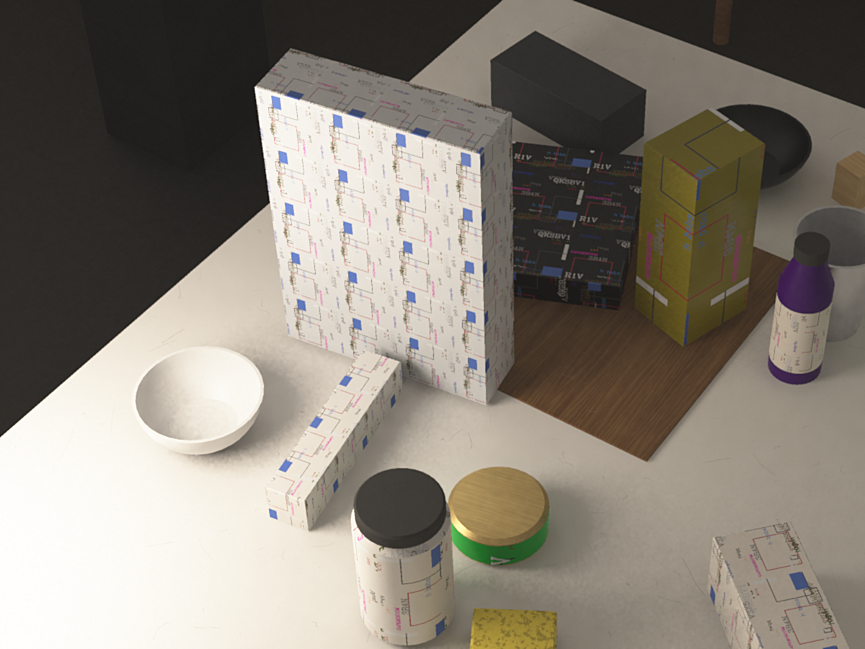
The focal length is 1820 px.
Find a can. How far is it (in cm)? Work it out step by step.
Position in the image: (499, 515)
Edge pixels: (498, 466), (498, 565)
Span in the image = 565 − 466 = 99 px
True span ≈ 8.7 cm
Distance from the camera = focal length × true span ÷ span in the image = 1820 × 8.7 ÷ 99 = 159.9 cm
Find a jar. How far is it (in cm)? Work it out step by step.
Position in the image: (404, 556)
Edge pixels: (356, 559), (452, 554)
Span in the image = √((452 − 356)² + (559 − 554)²) = 96 px
True span ≈ 7.5 cm
Distance from the camera = focal length × true span ÷ span in the image = 1820 × 7.5 ÷ 96 = 142.2 cm
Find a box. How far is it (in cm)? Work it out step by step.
Position in the image: (567, 96)
Edge pixels: (546, 136), (587, 58)
Span in the image = √((587 − 546)² + (136 − 58)²) = 88 px
True span ≈ 9.2 cm
Distance from the camera = focal length × true span ÷ span in the image = 1820 × 9.2 ÷ 88 = 190.3 cm
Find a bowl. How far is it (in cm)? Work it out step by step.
Position in the image: (198, 399)
Edge pixels: (132, 400), (262, 400)
Span in the image = 262 − 132 = 130 px
True span ≈ 11.4 cm
Distance from the camera = focal length × true span ÷ span in the image = 1820 × 11.4 ÷ 130 = 159.6 cm
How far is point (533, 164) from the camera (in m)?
1.820
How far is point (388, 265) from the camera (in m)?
1.570
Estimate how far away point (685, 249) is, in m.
1.597
